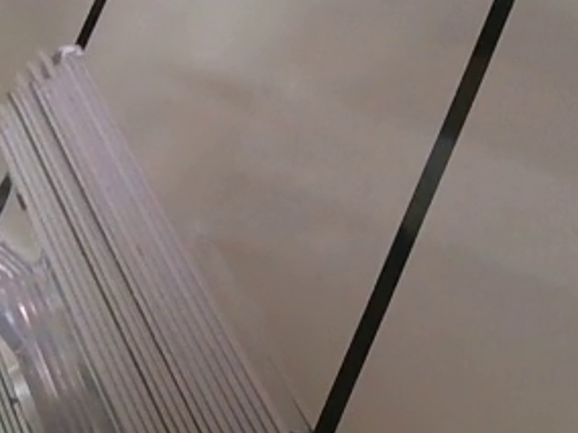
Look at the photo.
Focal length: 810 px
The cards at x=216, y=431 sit 0.073 m from the camera.
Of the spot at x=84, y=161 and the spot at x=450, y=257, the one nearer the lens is the spot at x=84, y=161.
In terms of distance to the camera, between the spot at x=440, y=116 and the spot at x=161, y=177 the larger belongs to the spot at x=161, y=177.
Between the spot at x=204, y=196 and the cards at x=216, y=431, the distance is 0.105 m.
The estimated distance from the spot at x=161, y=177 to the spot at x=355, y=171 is 0.046 m.
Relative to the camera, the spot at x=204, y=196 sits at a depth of 0.174 m.
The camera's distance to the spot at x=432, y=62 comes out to 0.158 m.
